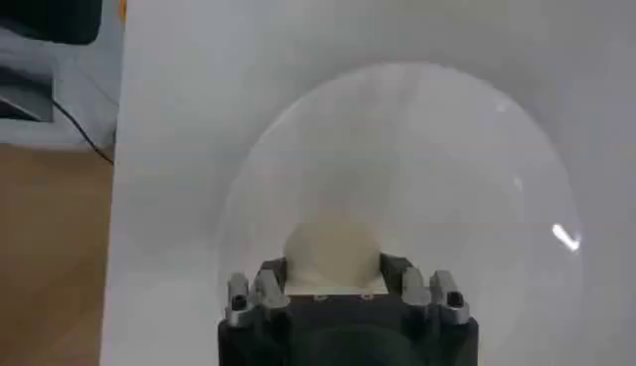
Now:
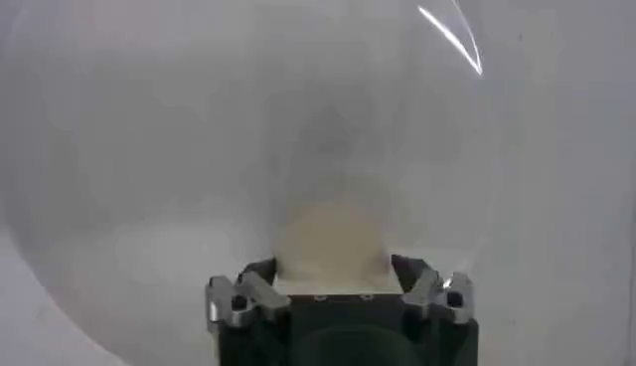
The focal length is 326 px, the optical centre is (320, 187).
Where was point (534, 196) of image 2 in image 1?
[604, 302]
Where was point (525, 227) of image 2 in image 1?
[595, 328]
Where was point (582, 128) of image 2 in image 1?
out of view
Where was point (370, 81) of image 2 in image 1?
[475, 203]
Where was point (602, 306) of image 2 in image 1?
out of view
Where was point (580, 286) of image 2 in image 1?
out of view
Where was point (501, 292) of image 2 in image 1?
out of view
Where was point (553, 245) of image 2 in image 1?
[622, 347]
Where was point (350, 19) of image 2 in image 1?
[465, 157]
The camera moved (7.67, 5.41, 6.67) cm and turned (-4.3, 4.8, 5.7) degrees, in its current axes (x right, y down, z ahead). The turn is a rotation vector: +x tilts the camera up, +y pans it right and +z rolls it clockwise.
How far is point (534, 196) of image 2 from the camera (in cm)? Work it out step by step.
Match in image 1: (604, 302)
Lens distortion: small
With the camera's turn undone = (604, 302) rotated by (4.3, -4.8, -5.7) degrees = (562, 244)
Parallax in y = 244 - 196 = 48 px
Pixels from centre = 244 - 187 = 57 px
Depth = (focal length × move down - pixels from centre × move ahead) / parallax = (326 × 5.41 - 57 × 6.67) / 48 = (1763.66 - 380.19) / 48 = 1383.47 / 48 = 28.8 cm
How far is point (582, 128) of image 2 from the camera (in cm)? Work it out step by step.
Match in image 1: out of view, so can't triangulate
Depth by eye ≈ 29.4 cm
